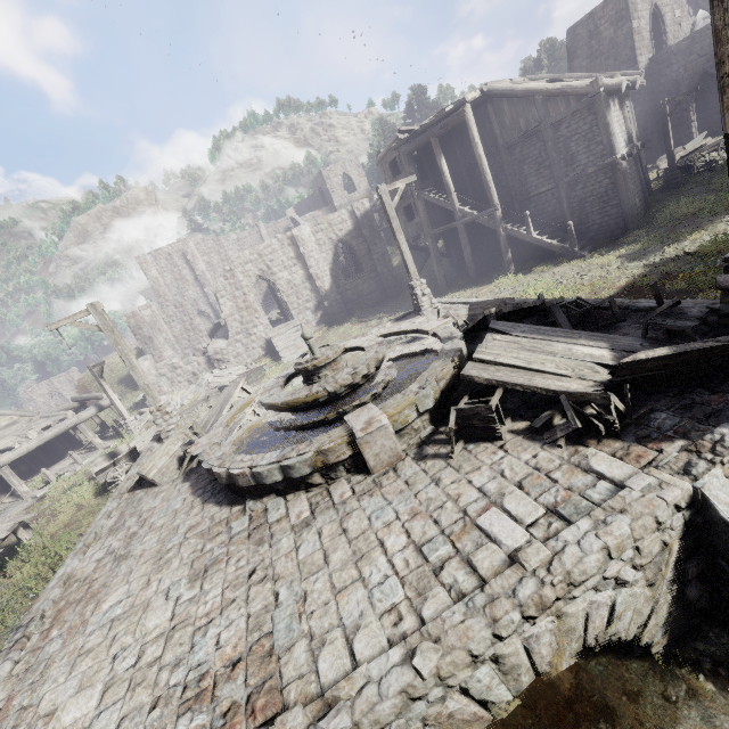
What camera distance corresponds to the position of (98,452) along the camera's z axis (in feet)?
68.7

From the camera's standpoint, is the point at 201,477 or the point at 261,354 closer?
the point at 201,477

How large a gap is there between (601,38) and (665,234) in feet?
66.7

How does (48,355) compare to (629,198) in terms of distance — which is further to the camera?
(48,355)

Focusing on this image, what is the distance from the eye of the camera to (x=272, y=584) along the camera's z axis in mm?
4359

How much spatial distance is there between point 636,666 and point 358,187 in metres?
55.6

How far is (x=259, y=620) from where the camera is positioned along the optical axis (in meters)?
3.94

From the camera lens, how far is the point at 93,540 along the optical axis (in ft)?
24.1

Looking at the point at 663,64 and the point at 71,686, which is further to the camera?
the point at 663,64

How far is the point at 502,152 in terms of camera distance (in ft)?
66.1

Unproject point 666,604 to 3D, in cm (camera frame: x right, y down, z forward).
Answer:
(286, 227, 345)

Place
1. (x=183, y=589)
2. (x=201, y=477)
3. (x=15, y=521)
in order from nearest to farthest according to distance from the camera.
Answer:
(x=183, y=589) < (x=201, y=477) < (x=15, y=521)

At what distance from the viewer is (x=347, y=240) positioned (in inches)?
1101

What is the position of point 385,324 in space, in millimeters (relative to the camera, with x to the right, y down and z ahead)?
(842, -1616, 14562)

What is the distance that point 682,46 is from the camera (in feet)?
75.9

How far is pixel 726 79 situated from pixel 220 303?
26471 mm

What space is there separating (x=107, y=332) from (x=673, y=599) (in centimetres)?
1361

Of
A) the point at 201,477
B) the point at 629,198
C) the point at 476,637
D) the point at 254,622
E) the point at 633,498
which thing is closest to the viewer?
the point at 476,637

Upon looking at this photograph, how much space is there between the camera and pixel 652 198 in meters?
19.8

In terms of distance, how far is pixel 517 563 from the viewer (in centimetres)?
324

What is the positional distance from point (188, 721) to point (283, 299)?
25.9 m

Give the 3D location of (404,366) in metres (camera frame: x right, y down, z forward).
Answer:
(0.87, 0.04, 7.89)

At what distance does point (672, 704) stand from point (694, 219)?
59.7 feet
